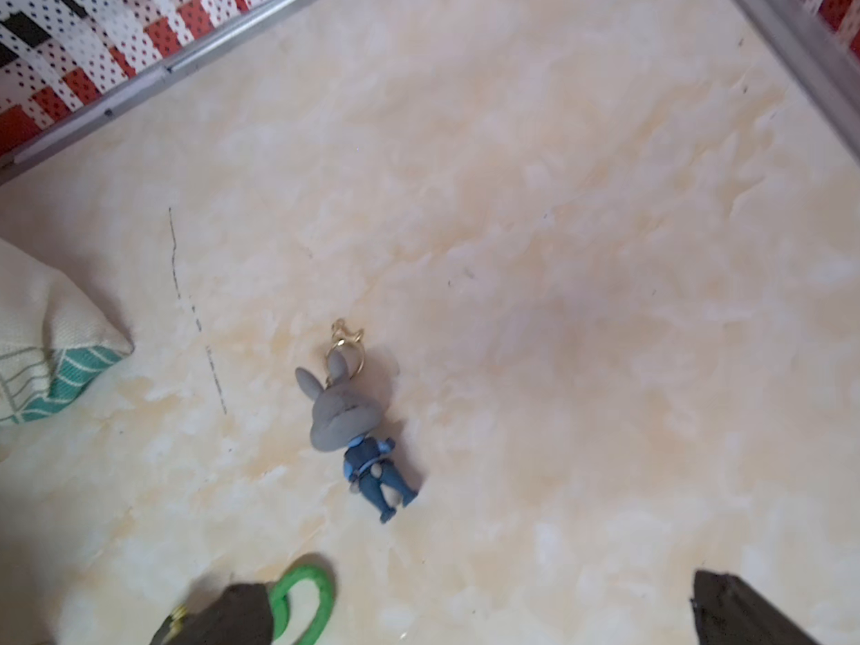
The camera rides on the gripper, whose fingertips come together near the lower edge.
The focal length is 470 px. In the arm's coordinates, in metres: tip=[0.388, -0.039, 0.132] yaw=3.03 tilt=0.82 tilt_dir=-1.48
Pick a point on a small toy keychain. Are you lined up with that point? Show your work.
Small toy keychain: pixel (348, 413)
Spot straight below the gripper: (540, 567)
Offset right in the picture ≈ -0.082 m
Offset up in the picture ≈ 0.061 m
Picture right, in the arm's axes = (cos(yaw), sin(yaw)) = (cos(3.03), sin(3.03)) = (-0.994, 0.111)
Picture up, in the arm's axes = (-sin(yaw), cos(yaw)) = (-0.111, -0.994)
Move = offset right × picture right + offset up × picture up = -0.082 × (-0.994, 0.111) + 0.061 × (-0.111, -0.994) = (0.075, -0.070) m
New position = tip + move = (0.388, -0.039) + (0.075, -0.070) = (0.463, -0.109) m
Distance to move = √(0.075² + (-0.070)²) = 0.103 m
Lined up (within 0.02 m)? 0.103 ≥ 0.02, so no
